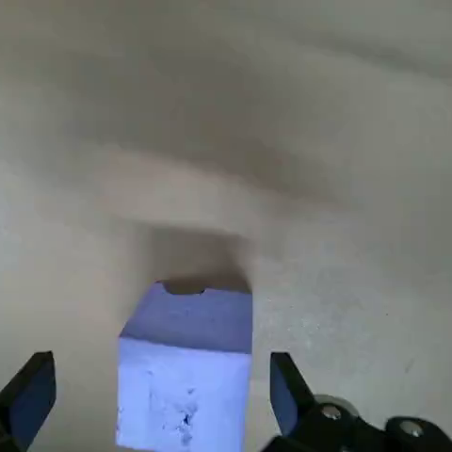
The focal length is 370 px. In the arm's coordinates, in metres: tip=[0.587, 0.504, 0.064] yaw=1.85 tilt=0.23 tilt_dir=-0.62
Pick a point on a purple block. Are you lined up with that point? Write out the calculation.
Purple block: pixel (185, 385)
Spot straight below the gripper: (165, 355)
Error right in the picture ≈ 0.011 m
Error up in the picture ≈ -0.005 m
Picture right, in the arm's axes = (cos(yaw), sin(yaw)) = (cos(1.85), sin(1.85)) = (-0.276, 0.961)
Picture up, in the arm's axes = (-sin(yaw), cos(yaw)) = (-0.961, -0.276)
Move = error right × picture right + error up × picture up = 0.011 × (-0.276, 0.961) + (-0.005) × (-0.961, -0.276) = (0.002, 0.012) m
Target = tip + move = (0.587, 0.504) + (0.002, 0.012) = (0.589, 0.516) m
Length of the move = √(0.002² + 0.012²) = 0.012 m
Lined up (within 0.02 m)? 0.012 < 0.02, so yes
